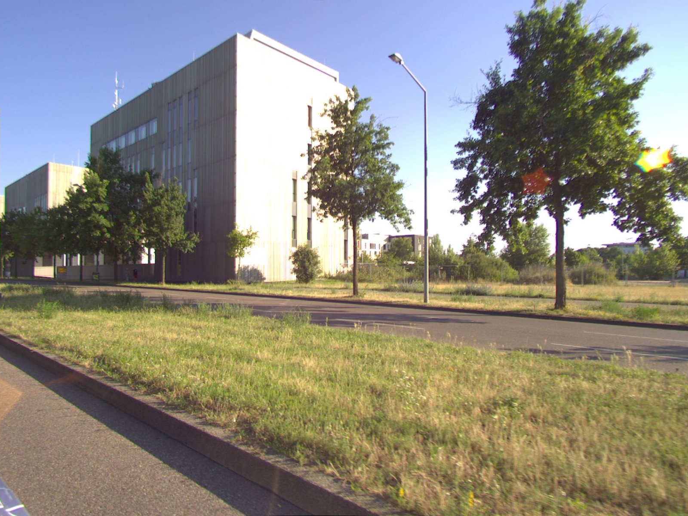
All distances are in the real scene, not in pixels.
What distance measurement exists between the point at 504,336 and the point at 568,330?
3.05 metres

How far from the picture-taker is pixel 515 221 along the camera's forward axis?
18.9 meters

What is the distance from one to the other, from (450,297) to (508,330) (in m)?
13.6

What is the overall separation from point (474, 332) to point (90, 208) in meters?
38.6

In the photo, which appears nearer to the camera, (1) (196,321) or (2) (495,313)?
(1) (196,321)

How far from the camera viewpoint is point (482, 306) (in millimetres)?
19441

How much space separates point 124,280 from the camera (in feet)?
165

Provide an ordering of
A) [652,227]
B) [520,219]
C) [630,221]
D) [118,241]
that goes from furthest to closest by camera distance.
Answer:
[118,241] → [520,219] → [630,221] → [652,227]

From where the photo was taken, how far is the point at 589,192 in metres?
15.0

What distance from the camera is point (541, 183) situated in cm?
1622

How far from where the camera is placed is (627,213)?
15385 millimetres

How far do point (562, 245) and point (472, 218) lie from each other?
14.1ft

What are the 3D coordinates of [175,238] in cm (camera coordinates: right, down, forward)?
(-1418, -157, 3529)

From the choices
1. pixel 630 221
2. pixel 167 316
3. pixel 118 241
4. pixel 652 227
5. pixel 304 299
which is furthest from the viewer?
pixel 118 241

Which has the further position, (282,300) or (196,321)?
(282,300)

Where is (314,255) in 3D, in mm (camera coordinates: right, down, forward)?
(-2847, -254, 40843)

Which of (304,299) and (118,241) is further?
(118,241)

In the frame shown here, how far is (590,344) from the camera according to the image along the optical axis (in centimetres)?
975

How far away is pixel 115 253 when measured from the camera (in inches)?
1649

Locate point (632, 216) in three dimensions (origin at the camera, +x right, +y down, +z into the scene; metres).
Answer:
(9.83, -1.39, 15.26)

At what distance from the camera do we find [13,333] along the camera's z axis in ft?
25.4

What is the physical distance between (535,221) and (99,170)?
3788 cm

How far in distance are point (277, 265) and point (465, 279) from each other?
20.2m
